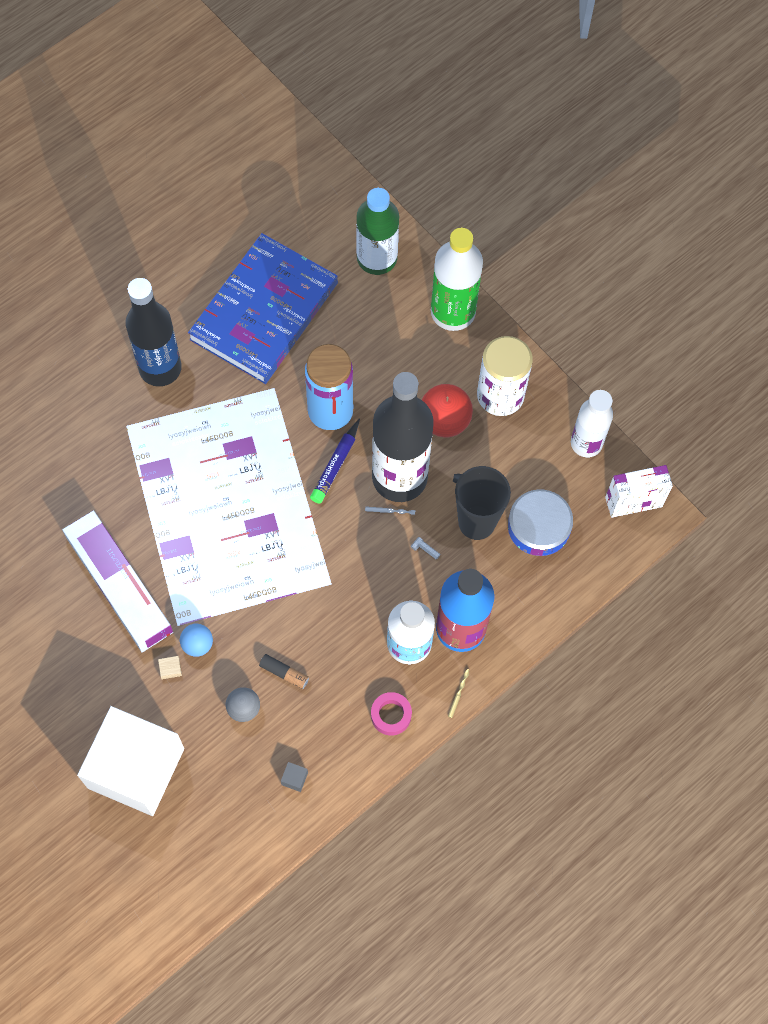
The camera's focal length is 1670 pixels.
What's the depth to the ball seen at (196, 640)? Answer in m. Digits only.
2.1
I want to know how far the cup seen at (481, 500) is from the camera. Answer in m. Digits only.
2.2
Could you estimate how far the spot at pixel (305, 548) is from the camera? Answer in m. Digits only.
2.2
How far are the cup seen at (481, 500) and the book seen at (263, 308) from each other? Answer in m. Digits only.
0.4
Roughly how far is the box seen at (117, 581) from the spot at pixel (458, 243) in the actual scene? Answer in m. Digits only.
0.6
Please compute the straight-line distance between the ball seen at (196, 640) and the spot at pixel (219, 454). Answer in m. Digits only.
0.3
Give the 3D distance separating the spot at pixel (305, 548) and the spot at pixel (688, 379). Answer in m. Digits only.
1.2
I'm checking: the box seen at (117, 581) further than 4 metres from the camera? Write 1 for yes and 0 for no.
0
